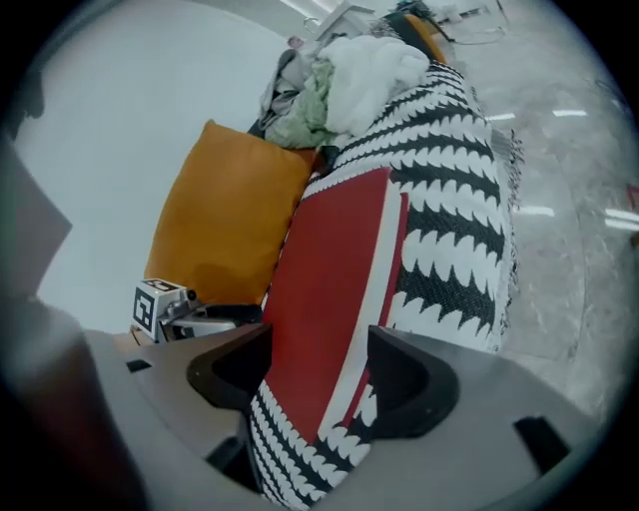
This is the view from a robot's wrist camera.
The depth of point <213, 279> is 33.0 cm.
Seen from the camera, point <249, 283> lies at a depth of 37.4 cm.
Measured from the camera, point <213, 156> is 30.6 cm away.
For point <423, 240> versus point <259, 188>, closer to the camera is point <423, 240>.
Point <243, 174> has a depth from the camera of 34.3 cm.
From where the picture was taken, point <383, 160> is about 19.8 cm away.
